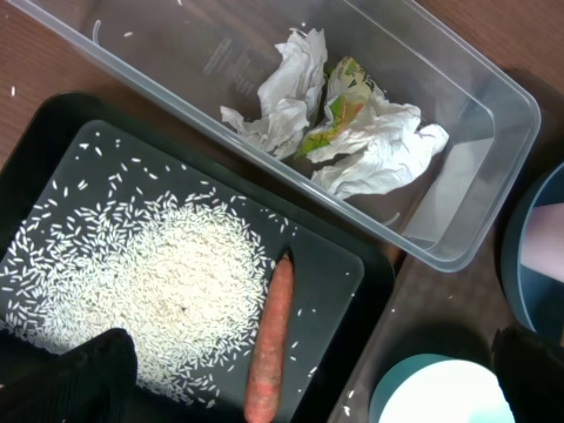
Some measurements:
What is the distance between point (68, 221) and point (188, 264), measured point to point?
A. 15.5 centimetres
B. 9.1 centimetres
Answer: B.
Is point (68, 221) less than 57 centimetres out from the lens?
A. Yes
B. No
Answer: A.
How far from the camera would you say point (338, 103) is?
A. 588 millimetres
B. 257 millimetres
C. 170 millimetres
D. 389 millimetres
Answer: B.
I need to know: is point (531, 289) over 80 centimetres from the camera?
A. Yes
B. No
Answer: B.
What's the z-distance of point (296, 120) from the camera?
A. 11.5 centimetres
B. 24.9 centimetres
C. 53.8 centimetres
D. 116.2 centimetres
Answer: B.
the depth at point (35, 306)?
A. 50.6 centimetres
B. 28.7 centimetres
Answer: B.
